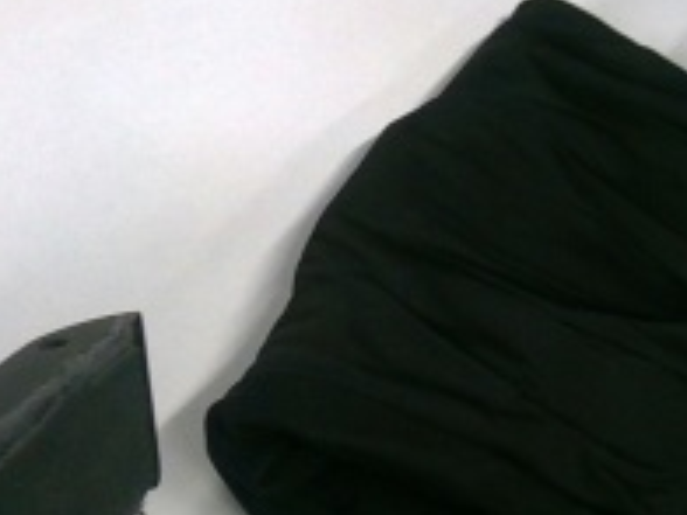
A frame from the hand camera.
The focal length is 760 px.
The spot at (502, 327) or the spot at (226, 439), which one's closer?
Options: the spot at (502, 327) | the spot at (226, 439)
the spot at (226, 439)
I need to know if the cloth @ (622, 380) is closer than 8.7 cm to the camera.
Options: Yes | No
No
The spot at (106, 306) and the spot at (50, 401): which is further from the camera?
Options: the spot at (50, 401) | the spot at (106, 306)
the spot at (106, 306)
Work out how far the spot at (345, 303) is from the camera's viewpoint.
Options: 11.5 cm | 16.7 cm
16.7 cm
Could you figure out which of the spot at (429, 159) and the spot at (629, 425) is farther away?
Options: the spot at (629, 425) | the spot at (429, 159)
the spot at (429, 159)
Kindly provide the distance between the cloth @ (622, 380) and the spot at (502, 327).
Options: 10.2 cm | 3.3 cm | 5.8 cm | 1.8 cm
3.3 cm
